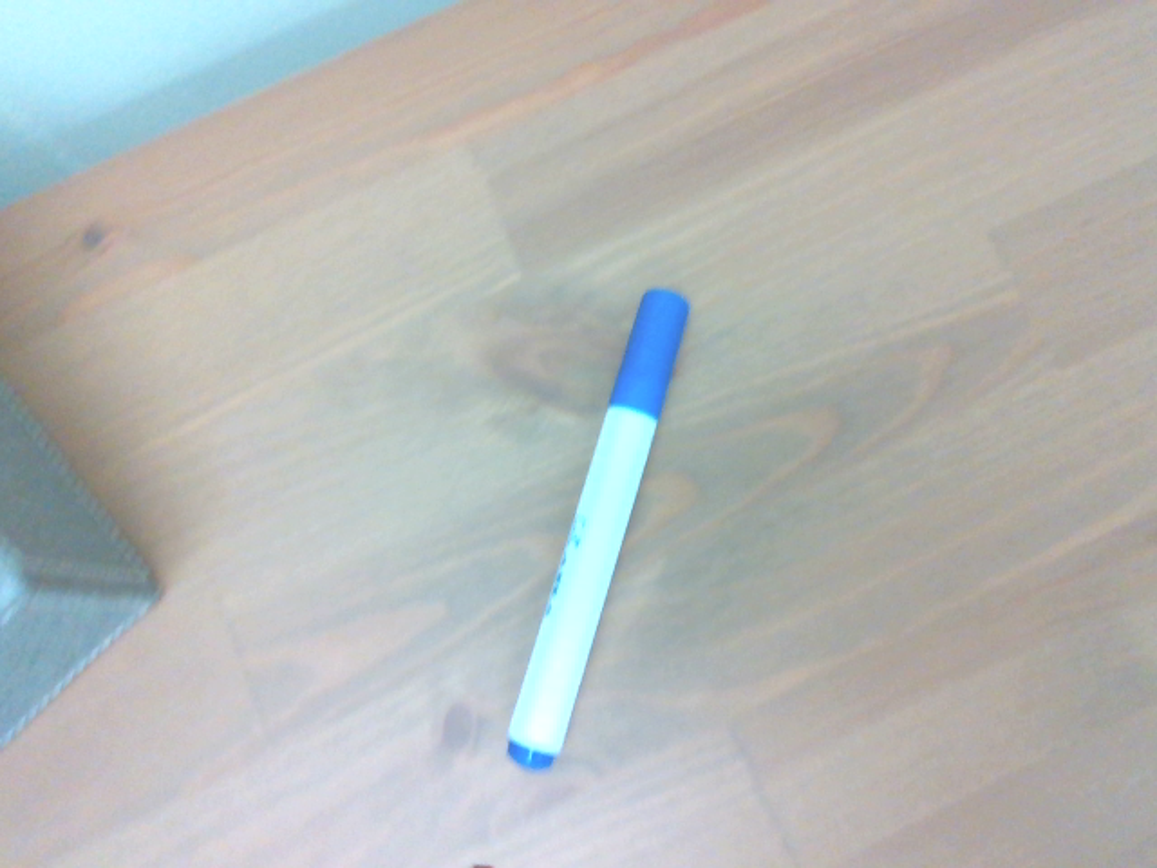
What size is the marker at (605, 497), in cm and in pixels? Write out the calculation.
Real size: about 14.0 cm
Edges: (526, 767), (667, 290)
Size in pixels = sqrt((667 - 526)^2 + (767 - 290)^2) = 497 px
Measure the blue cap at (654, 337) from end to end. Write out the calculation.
Real size: about 3.6 cm
Edges: (635, 407), (668, 292)
Size in pixels = sqrt((668 - 635)^2 + (407 - 292)^2) = 120 px
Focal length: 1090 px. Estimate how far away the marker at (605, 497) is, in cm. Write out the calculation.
Depth = focal length * real size / size in pixels = 1090 * 14.0 / 497 = 30.7 cm
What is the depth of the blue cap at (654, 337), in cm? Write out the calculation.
Depth = focal length * real size / size in pixels = 1090 * 3.6 / 120 = 32.7 cm
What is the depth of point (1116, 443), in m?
0.320
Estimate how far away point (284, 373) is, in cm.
33.3
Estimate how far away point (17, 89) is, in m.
0.374
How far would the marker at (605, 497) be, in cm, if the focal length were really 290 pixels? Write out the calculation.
Depth = focal length * real size / size in pixels = 290 * 14.0 / 497 = 8.2 cm
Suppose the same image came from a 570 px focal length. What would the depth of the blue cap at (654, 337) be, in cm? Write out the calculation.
Depth = focal length * real size / size in pixels = 570 * 3.6 / 120 = 17.1 cm
